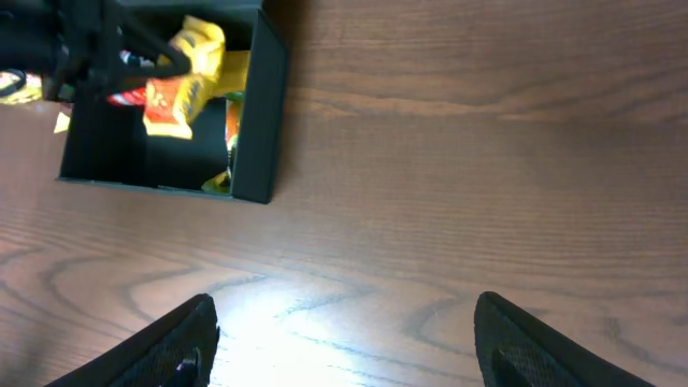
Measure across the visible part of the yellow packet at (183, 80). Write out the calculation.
Physical size ≈ 11.9 cm
Endpoints: (157, 135), (211, 24)
Size in pixels = √((211 - 157)² + (135 - 24)²) = 123 px
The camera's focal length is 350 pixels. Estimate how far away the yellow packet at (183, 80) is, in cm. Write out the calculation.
Distance from the camera = focal length × physical size / size in pixels = 350 × 11.9 / 123 = 33.9 cm
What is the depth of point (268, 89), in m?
0.356
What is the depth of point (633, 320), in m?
0.303
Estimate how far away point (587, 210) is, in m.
0.321
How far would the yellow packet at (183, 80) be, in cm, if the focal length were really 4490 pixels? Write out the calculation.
Distance from the camera = focal length × physical size / size in pixels = 4490 × 11.9 / 123 = 434.4 cm
